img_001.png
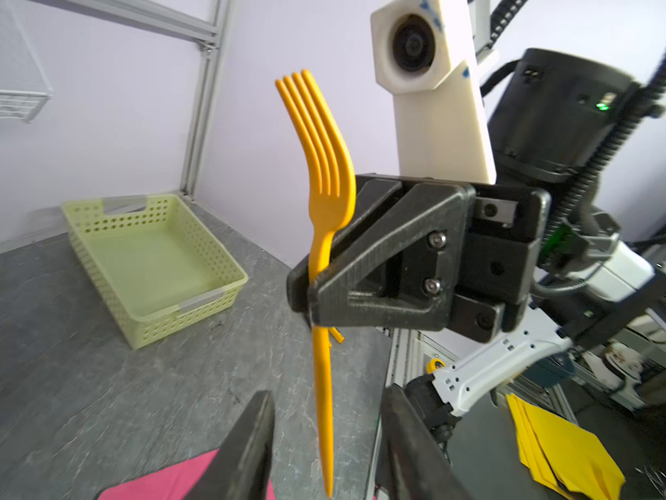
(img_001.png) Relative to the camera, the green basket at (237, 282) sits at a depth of 53 cm.
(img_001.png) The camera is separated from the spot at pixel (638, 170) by 53 cm.
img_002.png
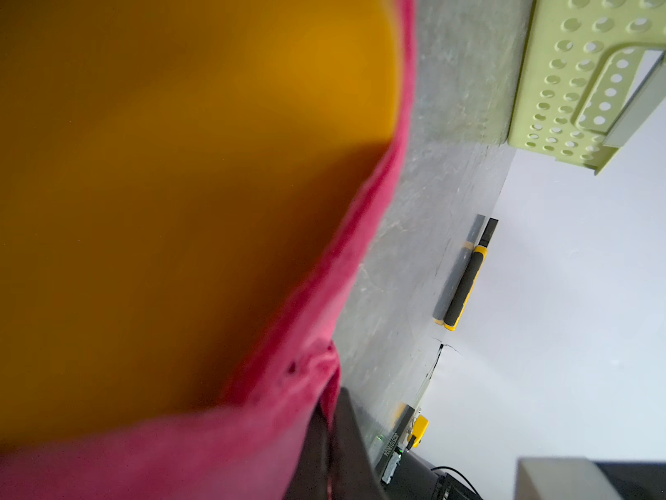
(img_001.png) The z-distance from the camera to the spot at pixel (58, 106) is 46 cm.
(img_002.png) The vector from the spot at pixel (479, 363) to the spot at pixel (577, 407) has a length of 16 cm.
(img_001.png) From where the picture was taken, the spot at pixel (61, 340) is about 40 cm away.
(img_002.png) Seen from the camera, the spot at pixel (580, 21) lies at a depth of 17 cm.
